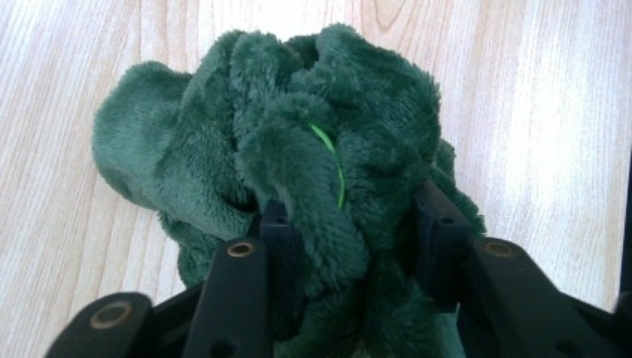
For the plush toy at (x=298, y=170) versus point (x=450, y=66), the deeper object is point (x=450, y=66).
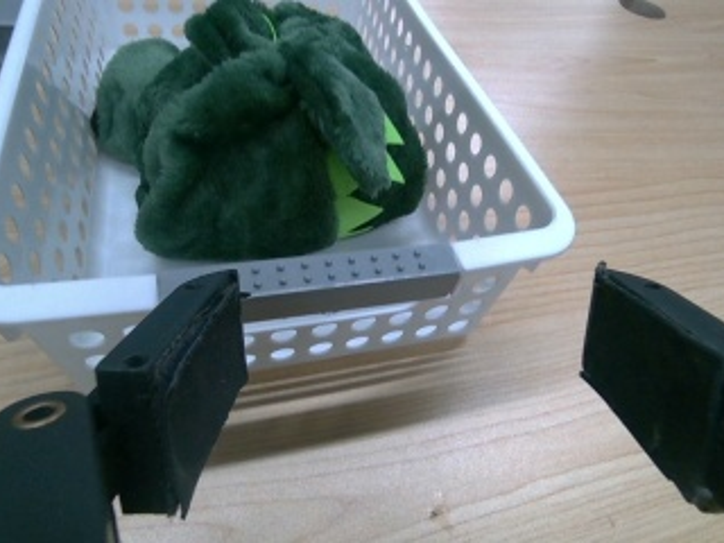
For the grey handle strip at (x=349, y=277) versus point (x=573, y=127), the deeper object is point (x=573, y=127).
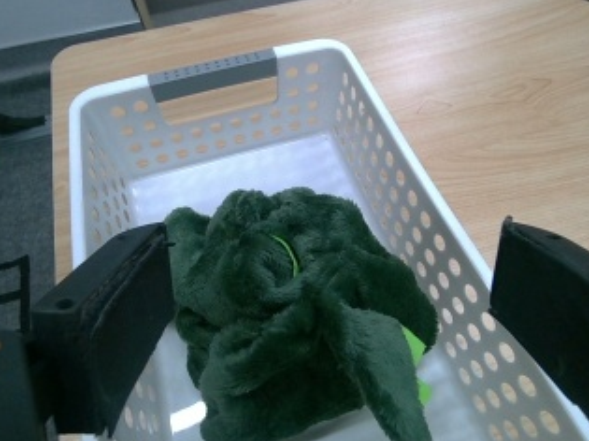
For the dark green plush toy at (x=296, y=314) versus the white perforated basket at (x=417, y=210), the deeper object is the white perforated basket.
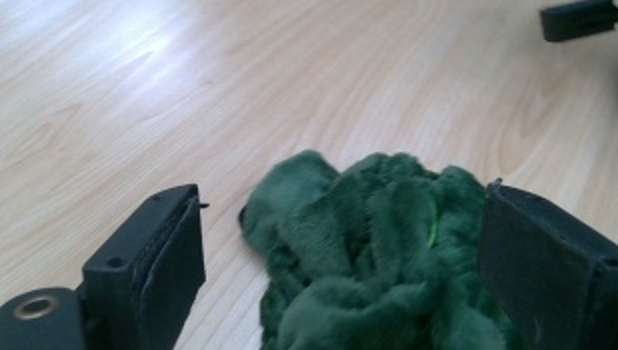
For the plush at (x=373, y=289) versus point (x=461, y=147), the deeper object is point (x=461, y=147).
